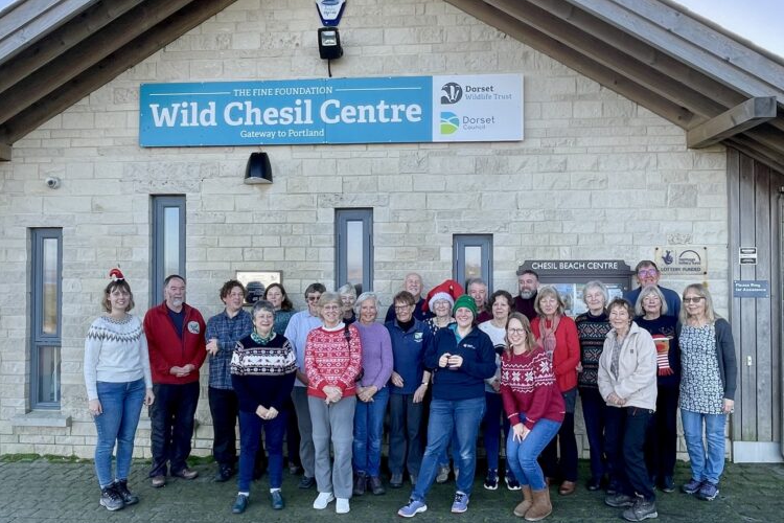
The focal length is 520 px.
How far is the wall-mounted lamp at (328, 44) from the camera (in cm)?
562.5
